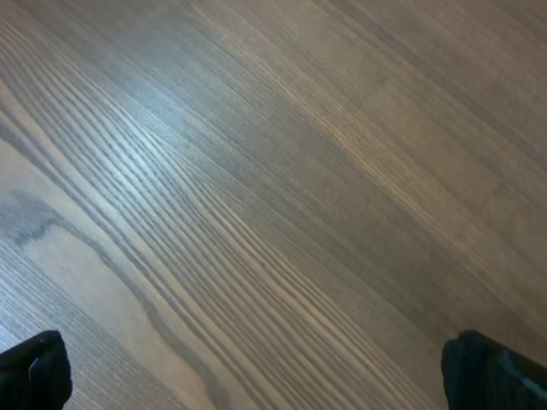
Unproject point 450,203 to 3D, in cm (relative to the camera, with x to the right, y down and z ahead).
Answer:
(17.9, -0.2, 41.1)

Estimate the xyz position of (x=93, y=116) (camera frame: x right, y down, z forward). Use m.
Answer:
(-0.168, -0.082, 0.367)

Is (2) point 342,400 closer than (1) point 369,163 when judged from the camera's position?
Yes

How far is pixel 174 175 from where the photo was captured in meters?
0.37

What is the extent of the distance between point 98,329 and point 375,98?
1.137 ft

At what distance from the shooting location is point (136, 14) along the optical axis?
39.7 cm

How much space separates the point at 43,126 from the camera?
0.36m

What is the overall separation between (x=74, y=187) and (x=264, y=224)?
0.17 m

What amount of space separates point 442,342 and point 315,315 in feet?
0.41

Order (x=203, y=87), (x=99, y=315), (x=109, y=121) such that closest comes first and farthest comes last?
(x=99, y=315), (x=109, y=121), (x=203, y=87)

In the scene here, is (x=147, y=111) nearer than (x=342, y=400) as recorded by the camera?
No

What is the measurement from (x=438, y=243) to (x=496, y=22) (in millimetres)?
278

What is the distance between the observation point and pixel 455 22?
18.19 inches

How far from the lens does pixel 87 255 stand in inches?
13.43

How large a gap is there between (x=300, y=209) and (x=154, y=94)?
17.8 cm

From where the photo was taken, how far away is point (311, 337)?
0.36 meters

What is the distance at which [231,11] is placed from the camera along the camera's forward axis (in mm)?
417

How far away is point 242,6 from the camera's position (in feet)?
1.38

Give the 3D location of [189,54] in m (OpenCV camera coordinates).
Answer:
(-0.084, -0.149, 0.397)

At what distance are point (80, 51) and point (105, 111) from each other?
0.220ft

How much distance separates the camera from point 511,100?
0.45 meters

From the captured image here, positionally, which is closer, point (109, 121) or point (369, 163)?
point (109, 121)

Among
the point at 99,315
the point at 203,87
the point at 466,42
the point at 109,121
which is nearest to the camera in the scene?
the point at 99,315
